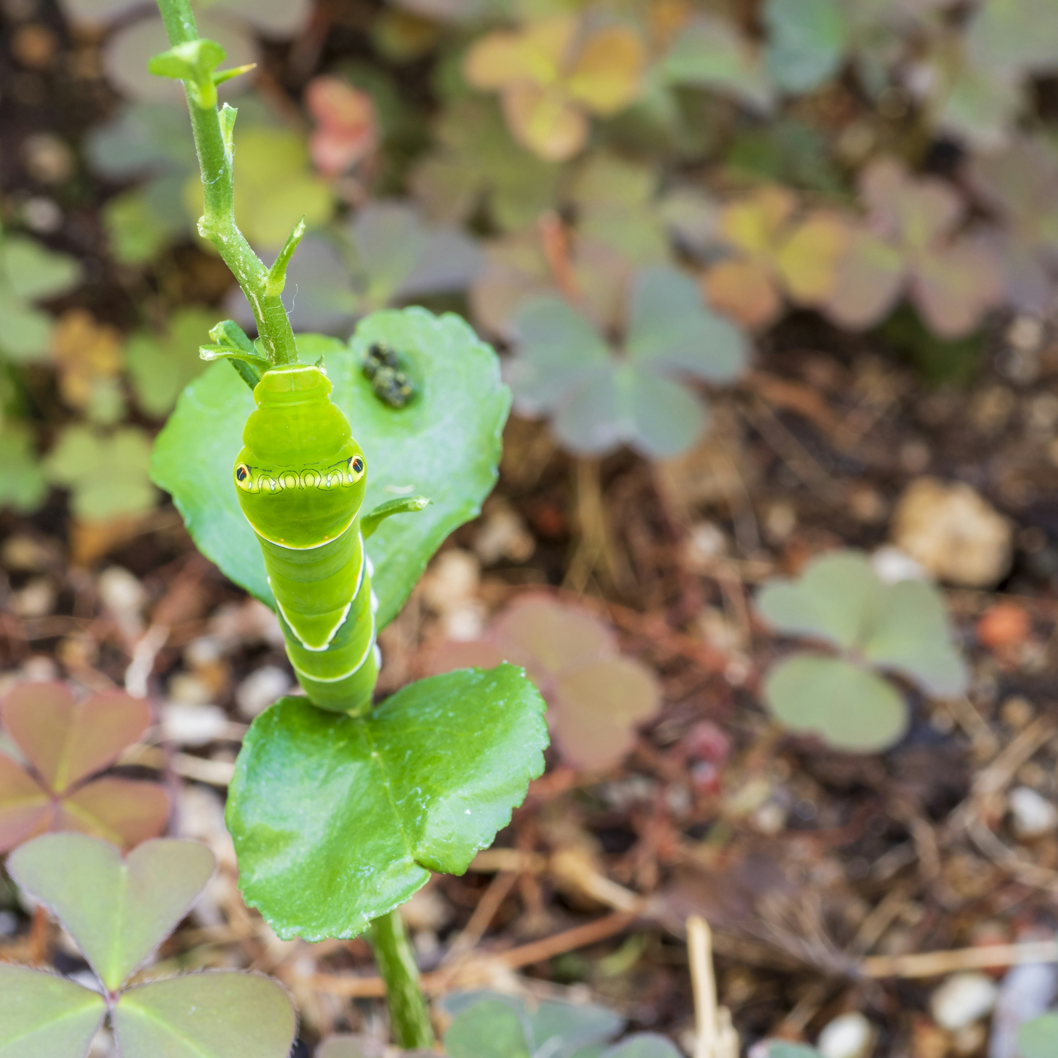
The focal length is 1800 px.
Prompt: Find the distance between the small stone at 952,533 and the camera. Reply in plain English.
Response: About 0.209 m from the camera.

Prompt: Quick one: depth of point 77,319? Reply in plain English.
Response: Around 0.222 m.

Prompt: In this picture, how far from the camera is point 444,210? Reply in plain English.
Response: I'd estimate 0.214 m.

Prompt: What's the spatial distance between the small stone at 952,533 and point 457,265? Reply in plain English.
Response: Looks like 0.066 m.

Prompt: How far off is point 623,542 from point 77,319? Reply in plain English.
Response: Somewhere around 0.072 m.

Prompt: Range to point 457,265? Reply in plain English.
Response: Looks like 0.202 m.

Prompt: Along the viewing direction, how far away is point 623,542? Reply in plain English.
Response: Close to 0.209 m.

